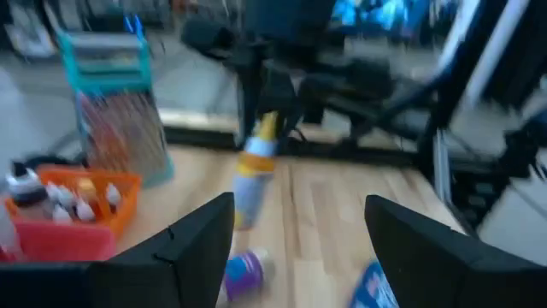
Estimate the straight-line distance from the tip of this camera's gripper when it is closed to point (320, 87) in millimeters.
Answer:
146

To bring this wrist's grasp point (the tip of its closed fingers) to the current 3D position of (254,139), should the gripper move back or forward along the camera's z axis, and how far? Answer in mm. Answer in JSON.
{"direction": "forward", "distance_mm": 147}

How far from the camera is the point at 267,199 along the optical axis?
510 mm

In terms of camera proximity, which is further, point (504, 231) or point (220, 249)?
point (504, 231)

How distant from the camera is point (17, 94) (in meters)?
2.79

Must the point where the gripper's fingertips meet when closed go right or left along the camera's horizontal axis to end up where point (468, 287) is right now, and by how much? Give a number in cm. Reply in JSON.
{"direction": "right", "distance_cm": 3.0}

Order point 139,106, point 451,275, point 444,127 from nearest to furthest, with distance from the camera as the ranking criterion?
point 451,275 < point 139,106 < point 444,127

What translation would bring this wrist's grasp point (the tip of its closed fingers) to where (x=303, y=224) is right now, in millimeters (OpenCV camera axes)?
(37, 95, 357)

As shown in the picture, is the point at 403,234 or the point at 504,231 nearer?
the point at 403,234

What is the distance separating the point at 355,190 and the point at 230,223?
1.653ft

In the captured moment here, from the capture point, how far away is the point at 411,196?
57.2 centimetres

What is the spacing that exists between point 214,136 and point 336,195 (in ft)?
1.04

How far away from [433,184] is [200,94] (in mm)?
3136

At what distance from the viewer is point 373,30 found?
1032 millimetres

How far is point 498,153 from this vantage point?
0.70 m

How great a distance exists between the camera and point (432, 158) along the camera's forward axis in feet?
2.08

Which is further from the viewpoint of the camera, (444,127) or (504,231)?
(504,231)

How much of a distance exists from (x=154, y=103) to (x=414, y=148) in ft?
2.11

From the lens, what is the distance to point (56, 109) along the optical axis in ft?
8.71

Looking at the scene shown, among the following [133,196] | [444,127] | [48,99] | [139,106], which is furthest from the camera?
[48,99]

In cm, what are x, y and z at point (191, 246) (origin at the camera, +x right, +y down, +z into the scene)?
(-2.0, 2.2, 6.6)

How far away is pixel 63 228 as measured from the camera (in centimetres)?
32.8

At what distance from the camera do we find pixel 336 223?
47.8 cm

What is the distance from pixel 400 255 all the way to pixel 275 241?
1.190ft

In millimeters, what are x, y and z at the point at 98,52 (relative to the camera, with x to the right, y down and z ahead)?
(-265, -155, 410)

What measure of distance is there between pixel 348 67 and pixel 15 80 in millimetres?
4136

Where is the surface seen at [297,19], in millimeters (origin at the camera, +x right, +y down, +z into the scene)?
(14, -92, 185)
